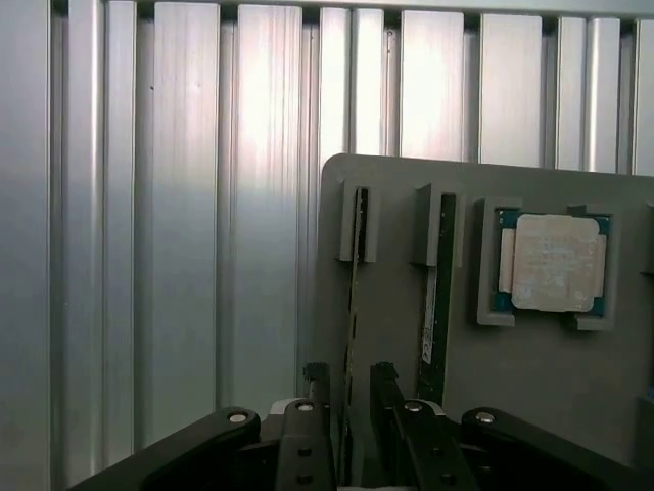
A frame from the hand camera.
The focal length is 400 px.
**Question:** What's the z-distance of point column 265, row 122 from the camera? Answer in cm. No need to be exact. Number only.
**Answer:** 19

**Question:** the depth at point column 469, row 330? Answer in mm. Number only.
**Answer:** 190

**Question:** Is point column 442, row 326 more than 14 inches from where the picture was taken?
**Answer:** No

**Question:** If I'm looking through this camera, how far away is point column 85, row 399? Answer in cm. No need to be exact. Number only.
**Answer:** 19

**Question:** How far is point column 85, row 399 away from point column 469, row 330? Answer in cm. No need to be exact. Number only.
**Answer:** 19

